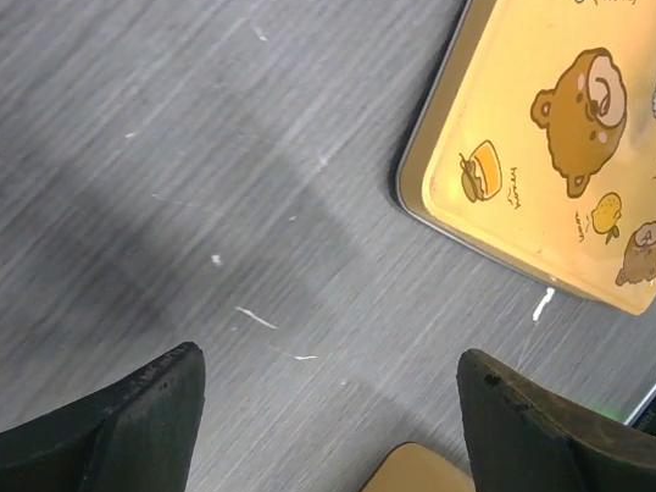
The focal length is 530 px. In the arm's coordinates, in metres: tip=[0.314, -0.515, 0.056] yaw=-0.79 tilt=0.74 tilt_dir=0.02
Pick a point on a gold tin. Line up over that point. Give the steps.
Gold tin: pixel (583, 71)
Where the gripper would land: (281, 314)
Offset right in the image ≈ 0.114 m
Offset up in the image ≈ 0.075 m
Image right, in the arm's axes = (cos(yaw), sin(yaw)) = (cos(-0.79), sin(-0.79)) = (0.704, -0.710)
Image up, in the arm's axes = (-sin(yaw), cos(yaw)) = (0.710, 0.704)
Move = offset right × image right + offset up × image up = 0.114 × (0.704, -0.710) + 0.075 × (0.710, 0.704) = (0.134, -0.028) m
Target = tip + move = (0.314, -0.515) + (0.134, -0.028) = (0.448, -0.543) m
Distance to move = √(0.134² + (-0.028)²) = 0.137 m
Lined up already (within 0.02 m)? 0.137 ≥ 0.02, so no
